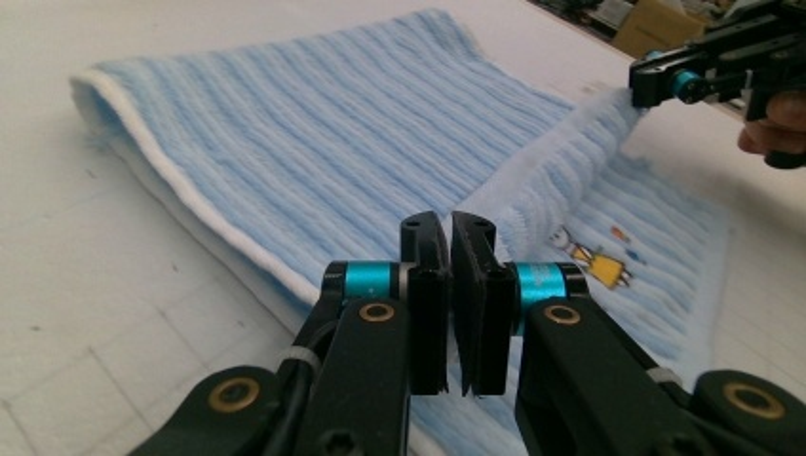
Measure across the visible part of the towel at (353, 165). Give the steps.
Real size ~ 37.0 cm
Endpoints: (89, 128), (725, 219)
Apparent size = sqrt((725 - 89)**2 + (219 - 128)**2) = 642 px
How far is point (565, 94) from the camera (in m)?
0.354
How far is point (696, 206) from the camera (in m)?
0.281
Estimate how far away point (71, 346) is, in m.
0.115
